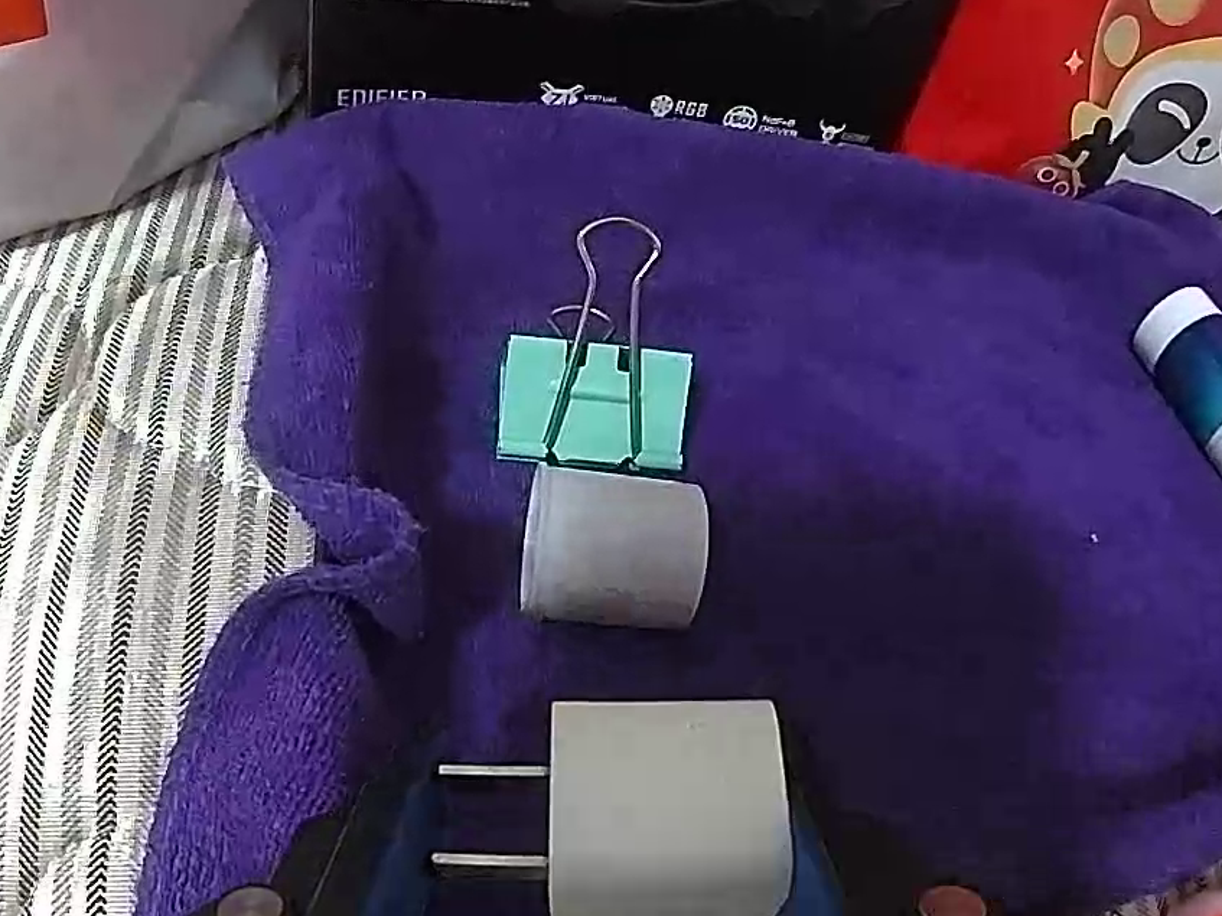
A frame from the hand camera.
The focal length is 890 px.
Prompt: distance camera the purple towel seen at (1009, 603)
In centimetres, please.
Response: Looks like 19.7 centimetres.

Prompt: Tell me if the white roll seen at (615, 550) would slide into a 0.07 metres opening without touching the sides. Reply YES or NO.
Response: YES.

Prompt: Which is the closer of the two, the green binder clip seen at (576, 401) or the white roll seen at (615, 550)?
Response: The white roll is in front.

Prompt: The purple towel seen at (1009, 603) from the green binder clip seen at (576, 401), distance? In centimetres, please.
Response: Straight line: 11.4 centimetres.

